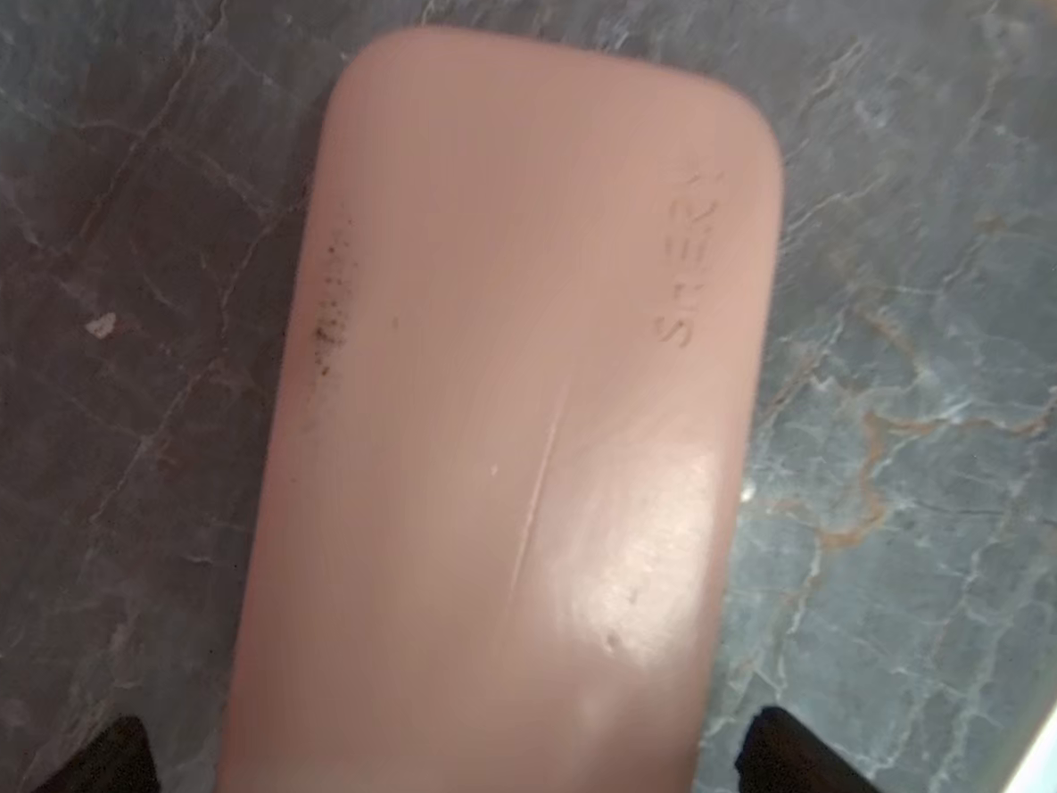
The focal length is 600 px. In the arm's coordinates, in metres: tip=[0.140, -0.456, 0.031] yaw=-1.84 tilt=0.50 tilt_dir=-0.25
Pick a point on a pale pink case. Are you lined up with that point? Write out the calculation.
Pale pink case: pixel (496, 519)
Where the gripper would land: (451, 741)
Offset right in the picture: about 0.006 m
Offset up in the picture: about 0.034 m
Picture right, in the arm's axes = (cos(yaw), sin(yaw)) = (cos(-1.84), sin(-1.84)) = (-0.266, -0.964)
Picture up, in the arm's axes = (-sin(yaw), cos(yaw)) = (0.964, -0.266)
Move = offset right * picture right + offset up * picture up = 0.006 * (-0.266, -0.964) + 0.034 * (0.964, -0.266) = (0.031, -0.015) m
Target = tip + move = (0.140, -0.456) + (0.031, -0.015) = (0.171, -0.471) m
Length of the move = sqrt(0.031^2 + (-0.015)^2) = 0.034 m
Lined up (within 0.02 m)? 0.034 >= 0.02, so no
